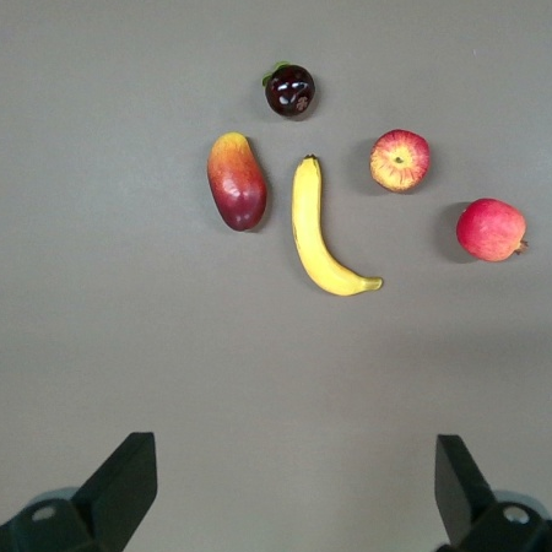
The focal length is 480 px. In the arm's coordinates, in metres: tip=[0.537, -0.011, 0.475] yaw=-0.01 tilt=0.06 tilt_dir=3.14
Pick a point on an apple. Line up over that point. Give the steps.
Apple: pixel (399, 161)
Spot straight below the gripper: (339, 296)
Error right in the picture ≈ 0.073 m
Error up in the picture ≈ 0.164 m
Picture right, in the arm's axes = (cos(yaw), sin(yaw)) = (cos(-0.01), sin(-0.01)) = (1.000, -0.010)
Picture up, in the arm's axes = (-sin(yaw), cos(yaw)) = (0.010, 1.000)
Move = error right × picture right + error up × picture up = 0.073 × (1.000, -0.010) + 0.164 × (0.010, 1.000) = (0.075, 0.163) m
Goal = tip + move = (0.537, -0.011) + (0.075, 0.163) = (0.612, 0.152) m
Length of the move = √(0.075² + 0.163²) = 0.179 m
Lined up before the move (within 0.02 m)? 0.179 ≥ 0.02, so no
